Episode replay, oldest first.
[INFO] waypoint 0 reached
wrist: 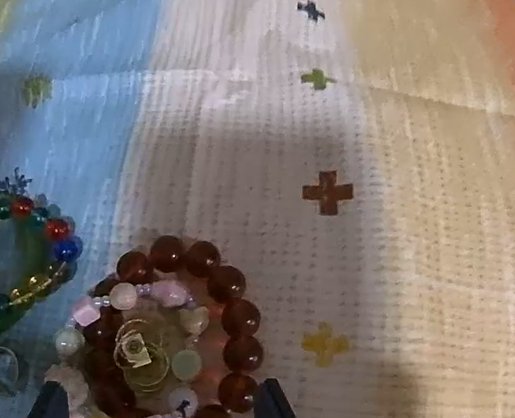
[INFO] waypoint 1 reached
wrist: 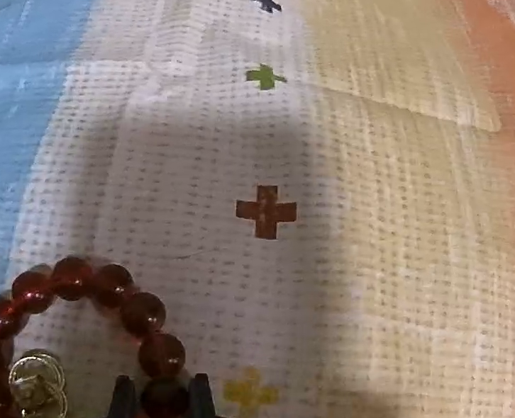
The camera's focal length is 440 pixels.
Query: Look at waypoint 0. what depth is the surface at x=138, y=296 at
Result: Close to 146mm.
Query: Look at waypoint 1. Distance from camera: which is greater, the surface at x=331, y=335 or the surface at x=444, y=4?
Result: The surface at x=444, y=4 is further away.
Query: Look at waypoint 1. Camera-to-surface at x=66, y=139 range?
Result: Approximately 152mm.
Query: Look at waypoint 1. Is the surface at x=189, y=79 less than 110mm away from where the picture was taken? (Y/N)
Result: N
